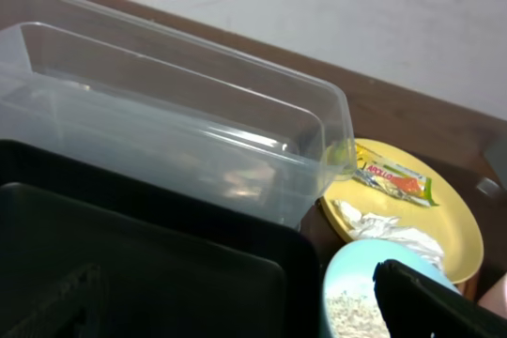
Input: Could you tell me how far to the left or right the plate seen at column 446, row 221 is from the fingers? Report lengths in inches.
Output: Just about 9.4 in to the right.
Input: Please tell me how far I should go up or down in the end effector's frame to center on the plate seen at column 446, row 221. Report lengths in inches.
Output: It's 5.3 in down in the gripper's frame.
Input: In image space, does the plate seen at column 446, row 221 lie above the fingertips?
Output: Yes.
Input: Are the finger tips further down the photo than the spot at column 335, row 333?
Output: No.
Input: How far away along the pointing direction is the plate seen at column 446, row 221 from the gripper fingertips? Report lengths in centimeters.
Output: The plate seen at column 446, row 221 is 21.7 cm ahead.
